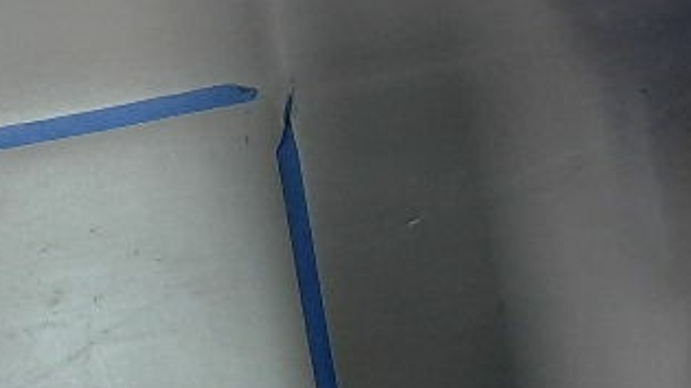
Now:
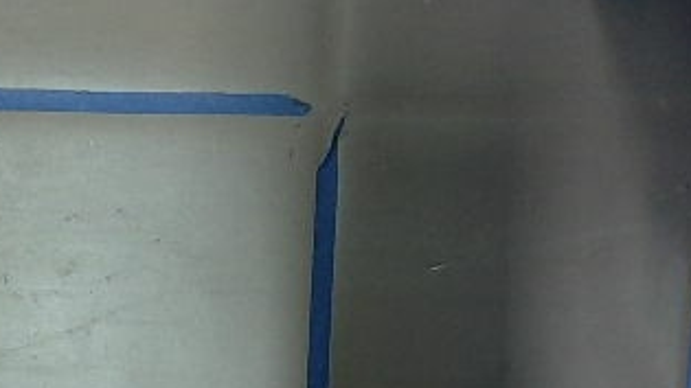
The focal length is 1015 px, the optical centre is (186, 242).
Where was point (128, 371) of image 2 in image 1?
[134, 386]
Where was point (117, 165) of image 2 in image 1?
[81, 187]
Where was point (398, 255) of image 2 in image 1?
[373, 218]
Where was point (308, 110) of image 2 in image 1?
[255, 95]
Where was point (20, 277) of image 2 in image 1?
[10, 315]
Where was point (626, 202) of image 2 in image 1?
[586, 119]
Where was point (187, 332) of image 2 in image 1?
[184, 335]
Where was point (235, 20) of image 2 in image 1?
[165, 22]
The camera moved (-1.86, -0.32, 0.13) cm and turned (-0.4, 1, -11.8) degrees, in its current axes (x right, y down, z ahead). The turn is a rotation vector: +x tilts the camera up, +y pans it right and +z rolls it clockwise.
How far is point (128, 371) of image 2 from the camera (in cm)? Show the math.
Match in image 1: (134, 386)
Lens distortion: small
With the camera's turn undone = (134, 386) rotated by (0.4, -1, 11.8) degrees = (89, 364)
Parallax in x = 89 - 128 = -39 px
Pixels from centre = 89 - 186 = -97 px
Depth = (focal length * move right - pixels from centre * move ahead) / parallax = (1015 * (-1.86) - (-97) * 0.13) / (-39) = (-1887.9 - (-12.61)) / (-39) = -1875.29 / (-39) = 48.1 cm
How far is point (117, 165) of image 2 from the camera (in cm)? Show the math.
Match in image 1: (81, 187)
Lens distortion: small
With the camera's turn undone = (81, 187) rotated by (0.4, -1, 11.8) degrees = (77, 158)
Parallax in x = 77 - 117 = -40 px
Pixels from centre = 77 - 186 = -109 px
Depth = (focal length * move right - pixels from centre * move ahead) / parallax = (1015 * (-1.86) - (-109) * 0.13) / (-40) = (-1887.9 - (-14.17)) / (-40) = -1873.73 / (-40) = 46.8 cm
